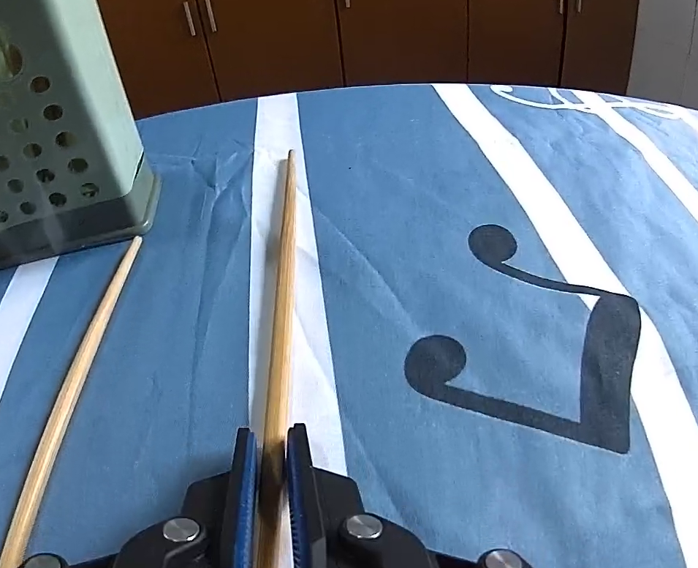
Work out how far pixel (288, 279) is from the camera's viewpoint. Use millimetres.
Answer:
172
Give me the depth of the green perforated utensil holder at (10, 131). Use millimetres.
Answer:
143
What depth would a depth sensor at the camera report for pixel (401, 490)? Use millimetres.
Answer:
115
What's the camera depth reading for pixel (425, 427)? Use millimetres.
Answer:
129
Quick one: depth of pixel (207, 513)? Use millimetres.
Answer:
80
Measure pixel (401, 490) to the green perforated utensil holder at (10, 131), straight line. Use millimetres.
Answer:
201
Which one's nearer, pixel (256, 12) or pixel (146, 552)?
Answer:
pixel (146, 552)
